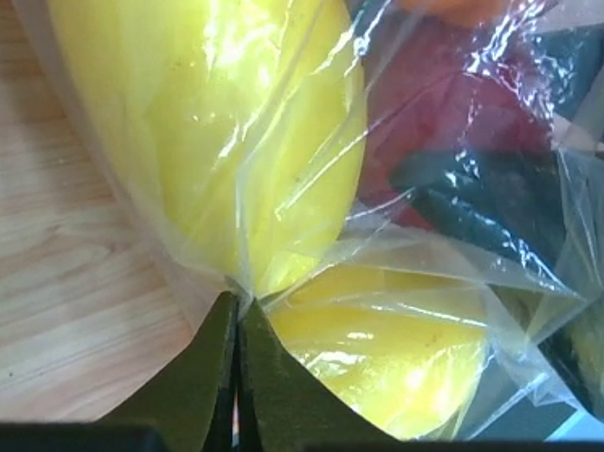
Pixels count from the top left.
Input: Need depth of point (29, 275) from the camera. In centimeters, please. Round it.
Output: About 15 cm
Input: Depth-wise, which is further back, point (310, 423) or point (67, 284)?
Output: Point (67, 284)
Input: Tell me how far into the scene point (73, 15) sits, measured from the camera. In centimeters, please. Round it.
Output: About 12 cm
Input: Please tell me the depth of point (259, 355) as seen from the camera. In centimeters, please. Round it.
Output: About 10 cm
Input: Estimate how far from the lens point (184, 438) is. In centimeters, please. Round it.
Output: About 7 cm
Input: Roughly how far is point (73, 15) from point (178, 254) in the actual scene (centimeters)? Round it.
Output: About 5 cm
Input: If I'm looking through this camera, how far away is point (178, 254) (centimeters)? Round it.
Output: About 13 cm
